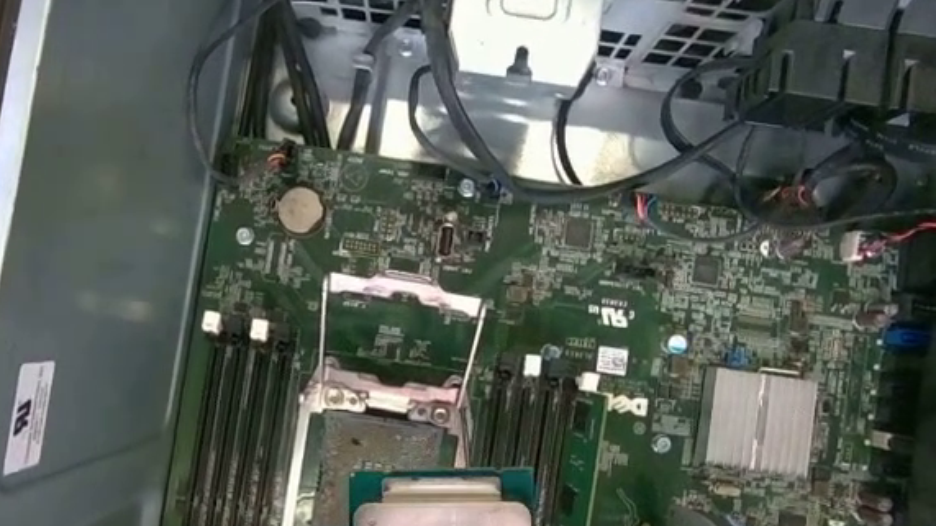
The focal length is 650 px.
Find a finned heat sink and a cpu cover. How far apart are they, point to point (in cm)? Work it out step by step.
Finned heat sink: at (764, 421), depth ≈ 27.1 cm
Cpu cover: at (397, 290), depth ≈ 28.5 cm
Offset in the image plane ≈ 16.4 cm
Depth offset = 28.5 - 27.1 = 1.4 cm
Straight-line distance = √(offset in the image plane² + depth offset²) = √(16.4² + 1.4²) = 16.5 cm
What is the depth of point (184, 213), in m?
0.265
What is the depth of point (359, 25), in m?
0.302
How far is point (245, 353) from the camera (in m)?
0.282
